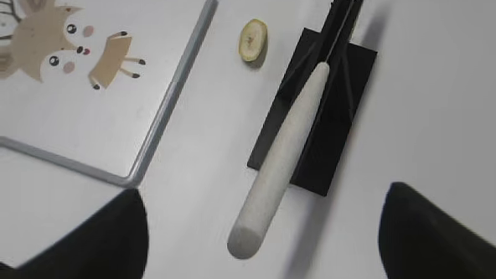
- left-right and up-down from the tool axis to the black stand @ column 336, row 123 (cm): right: 7, then down: 8
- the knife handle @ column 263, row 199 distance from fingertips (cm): 11
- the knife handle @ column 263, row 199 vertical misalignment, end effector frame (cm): down: 6
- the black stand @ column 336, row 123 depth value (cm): 40
